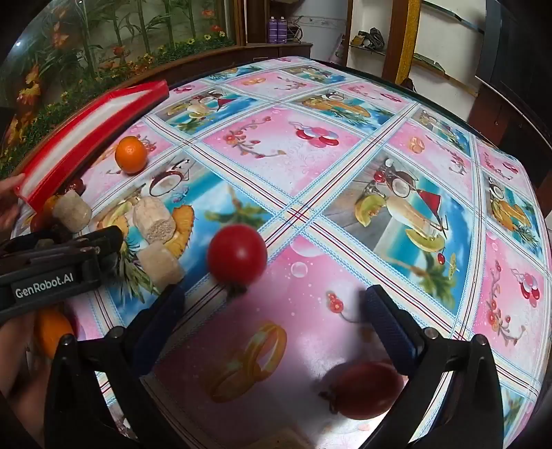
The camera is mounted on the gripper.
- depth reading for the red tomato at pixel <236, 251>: 9.7 cm.
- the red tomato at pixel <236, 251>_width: 3.0 cm.
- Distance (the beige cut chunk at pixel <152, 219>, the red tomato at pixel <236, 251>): 5.9 cm.
